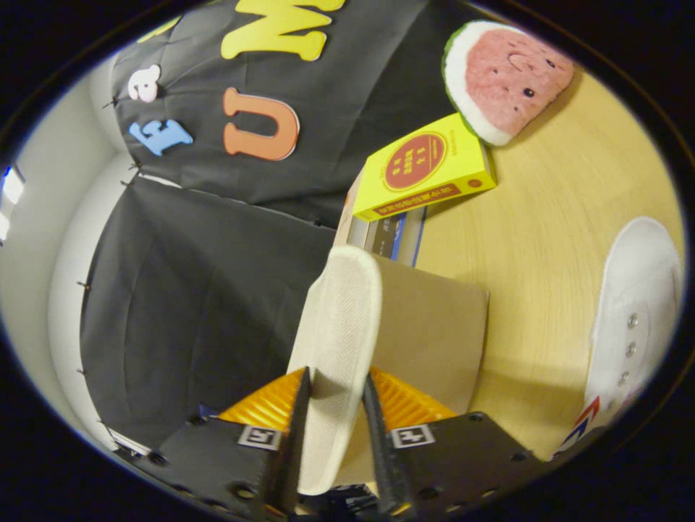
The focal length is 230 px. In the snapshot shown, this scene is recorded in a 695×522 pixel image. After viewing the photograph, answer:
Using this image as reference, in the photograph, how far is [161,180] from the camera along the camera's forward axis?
0.98 m

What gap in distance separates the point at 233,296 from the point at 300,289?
1.023 ft

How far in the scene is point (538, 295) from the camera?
0.15 m

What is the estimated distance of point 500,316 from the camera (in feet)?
0.63

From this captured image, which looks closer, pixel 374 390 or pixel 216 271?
pixel 374 390

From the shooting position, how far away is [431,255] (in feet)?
1.19

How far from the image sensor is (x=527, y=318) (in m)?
0.16

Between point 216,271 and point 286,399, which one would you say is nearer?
point 286,399

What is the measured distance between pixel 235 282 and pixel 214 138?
0.73m

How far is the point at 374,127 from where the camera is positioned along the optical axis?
1.790ft

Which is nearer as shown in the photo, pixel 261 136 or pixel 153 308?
pixel 261 136

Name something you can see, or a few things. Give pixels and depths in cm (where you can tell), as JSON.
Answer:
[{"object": "watermelon plush", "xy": [502, 76]}, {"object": "wooden table", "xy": [545, 239]}, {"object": "white shoe", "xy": [638, 304]}, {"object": "yellow book", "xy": [426, 170], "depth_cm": 32.2}, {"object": "brown cardboard panel", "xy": [433, 337], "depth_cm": 15.6}]

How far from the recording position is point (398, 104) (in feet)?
1.49

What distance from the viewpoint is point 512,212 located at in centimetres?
21.9

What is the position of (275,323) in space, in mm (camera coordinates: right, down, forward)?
(-318, 318, 967)

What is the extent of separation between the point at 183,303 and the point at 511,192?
122.8cm

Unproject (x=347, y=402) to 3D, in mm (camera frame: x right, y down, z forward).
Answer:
(1, 88, 105)

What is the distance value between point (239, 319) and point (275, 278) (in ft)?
0.89
